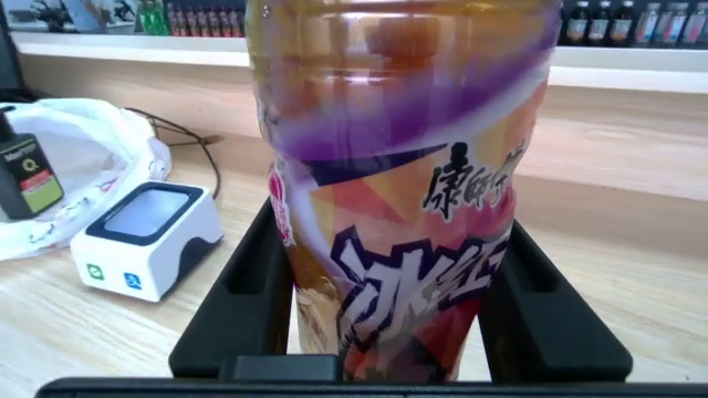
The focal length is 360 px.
Q: In terms of depth, which comes first from the camera: the point at (633, 126) or the point at (660, 60)?
[A] the point at (660, 60)
[B] the point at (633, 126)
A: [A]
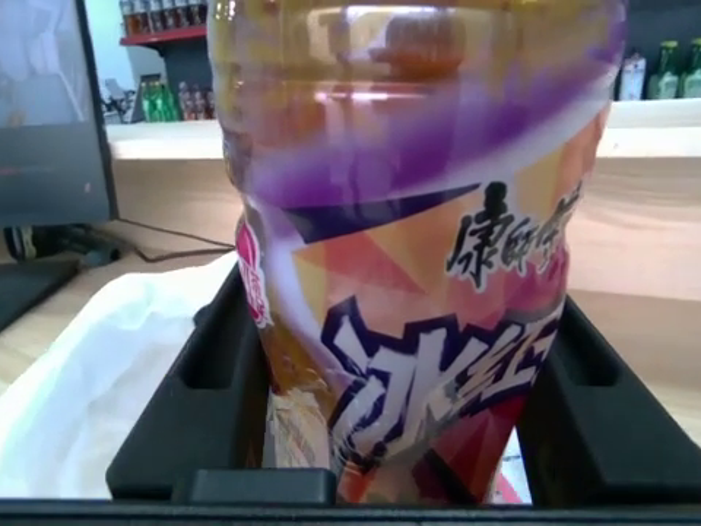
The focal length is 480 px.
Q: In terms of depth, which comes first from the camera: the point at (630, 393) or the point at (631, 196)?
[A] the point at (630, 393)
[B] the point at (631, 196)
A: [A]
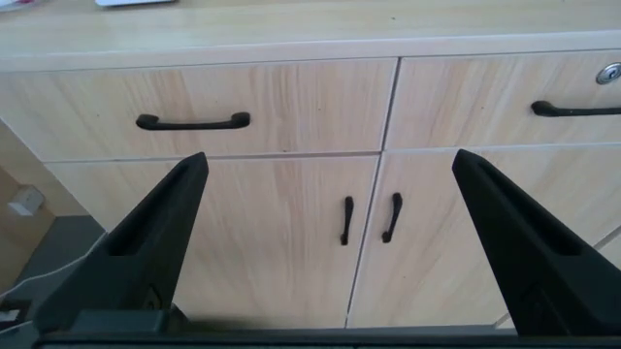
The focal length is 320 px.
Q: In terms of depth, which comes first from the camera: the point at (257, 129) or the point at (252, 34)?
[A] the point at (252, 34)
[B] the point at (257, 129)
A: [A]
